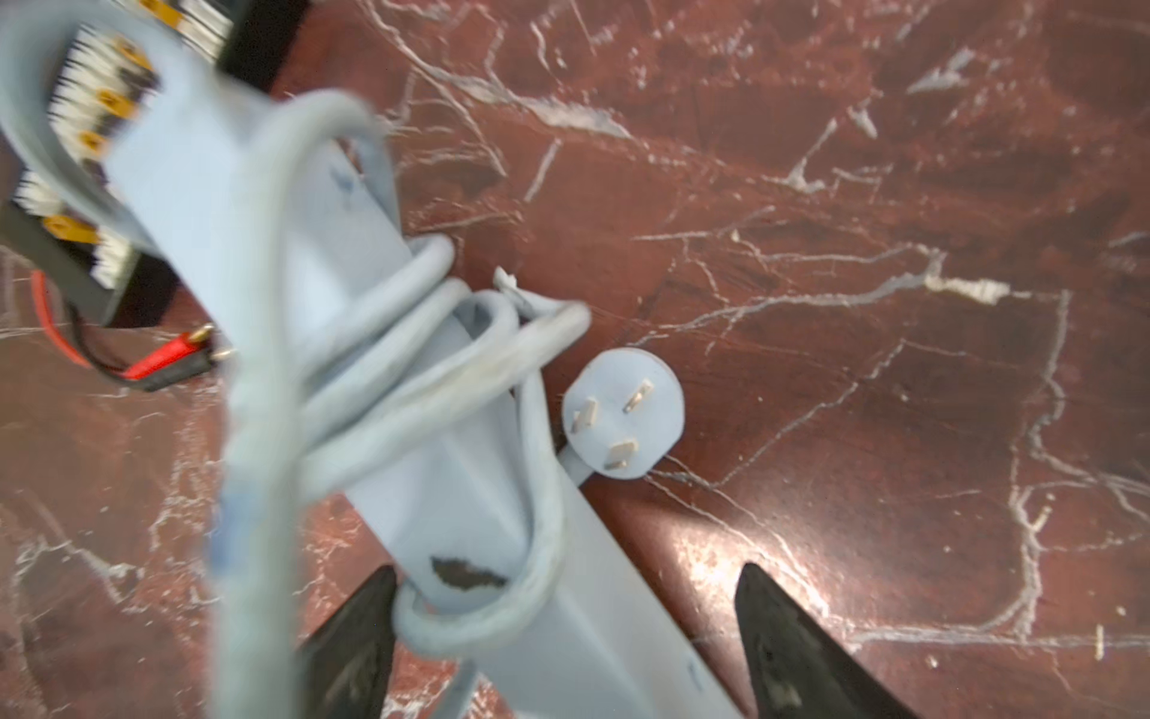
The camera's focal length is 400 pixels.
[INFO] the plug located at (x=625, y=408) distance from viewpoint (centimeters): 13.3
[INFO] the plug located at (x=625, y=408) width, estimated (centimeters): 4.1
